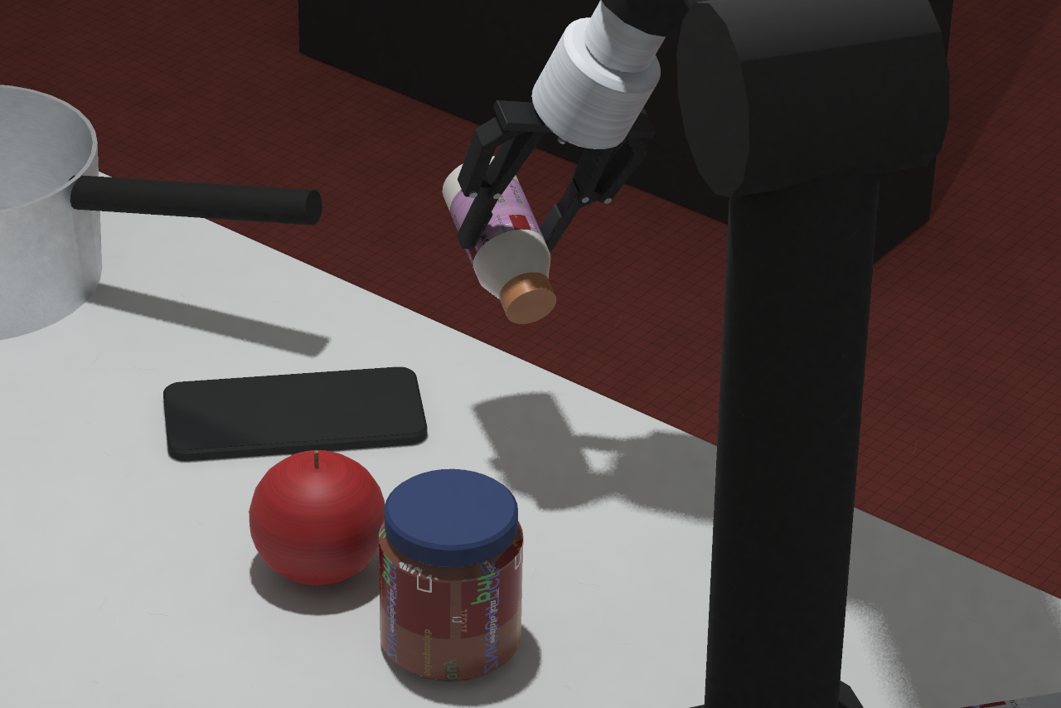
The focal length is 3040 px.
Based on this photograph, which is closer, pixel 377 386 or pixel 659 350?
pixel 377 386

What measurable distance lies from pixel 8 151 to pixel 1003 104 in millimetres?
1848

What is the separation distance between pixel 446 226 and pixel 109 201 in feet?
4.872

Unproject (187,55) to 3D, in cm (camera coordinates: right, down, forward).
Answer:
(-41.6, -36.2, 369.2)

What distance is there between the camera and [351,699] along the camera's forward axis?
65.02 inches

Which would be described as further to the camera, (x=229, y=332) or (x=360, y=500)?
(x=229, y=332)

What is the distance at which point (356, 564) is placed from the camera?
1708mm

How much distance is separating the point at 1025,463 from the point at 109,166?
111.8 centimetres

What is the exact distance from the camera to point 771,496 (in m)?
1.342

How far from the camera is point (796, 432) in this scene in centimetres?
132.3

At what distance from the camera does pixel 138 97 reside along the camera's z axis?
11.827 feet

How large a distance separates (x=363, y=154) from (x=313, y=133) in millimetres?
75

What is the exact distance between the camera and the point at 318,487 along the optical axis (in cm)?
169.4

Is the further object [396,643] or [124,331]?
[124,331]

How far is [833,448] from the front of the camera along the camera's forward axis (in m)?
1.333

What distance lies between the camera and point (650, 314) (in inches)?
127.50

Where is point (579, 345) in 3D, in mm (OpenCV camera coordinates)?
(52, -9, 3187)
